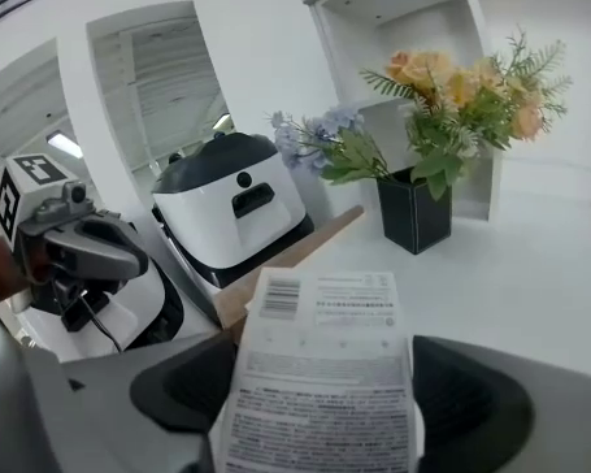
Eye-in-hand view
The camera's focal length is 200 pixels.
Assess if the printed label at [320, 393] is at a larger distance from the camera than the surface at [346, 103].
No.
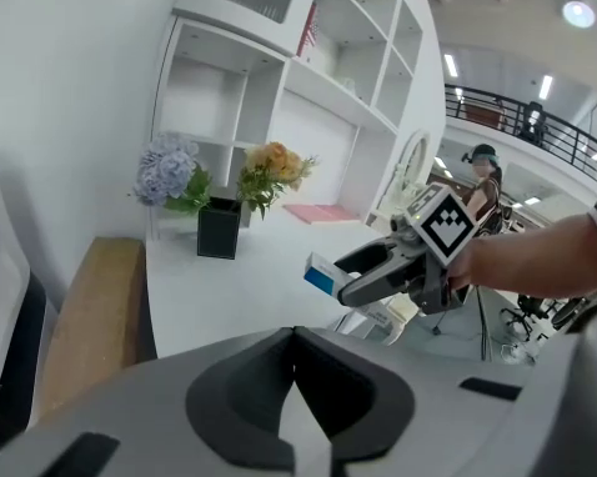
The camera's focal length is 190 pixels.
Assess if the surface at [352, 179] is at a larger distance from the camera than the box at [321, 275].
Yes.
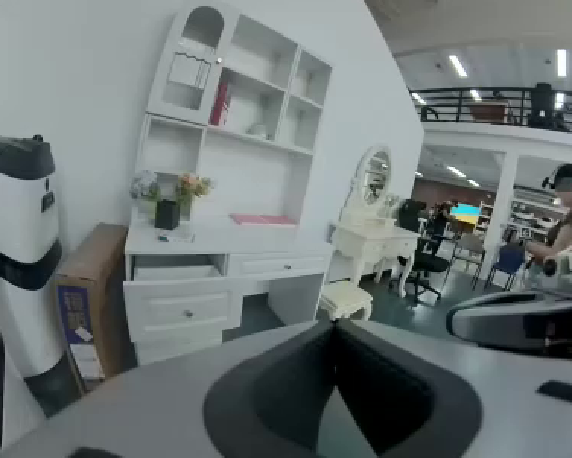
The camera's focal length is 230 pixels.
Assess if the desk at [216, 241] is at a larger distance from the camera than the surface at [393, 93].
No.
